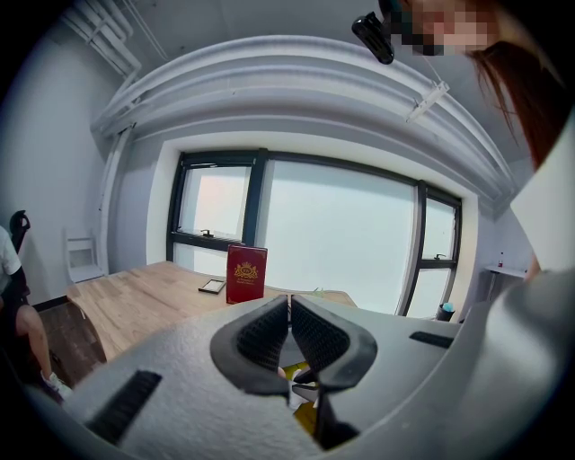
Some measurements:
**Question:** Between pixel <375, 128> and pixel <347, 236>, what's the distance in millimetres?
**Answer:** 941

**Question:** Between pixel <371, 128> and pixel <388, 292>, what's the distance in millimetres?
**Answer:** 1518

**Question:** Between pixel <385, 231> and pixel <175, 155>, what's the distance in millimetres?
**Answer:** 2219

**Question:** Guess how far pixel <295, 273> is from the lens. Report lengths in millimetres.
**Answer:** 1173

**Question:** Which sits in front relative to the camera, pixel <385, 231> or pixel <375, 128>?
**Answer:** pixel <375, 128>

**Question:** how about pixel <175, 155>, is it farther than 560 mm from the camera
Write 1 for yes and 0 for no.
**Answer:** 1

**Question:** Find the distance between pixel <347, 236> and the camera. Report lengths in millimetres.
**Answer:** 1145

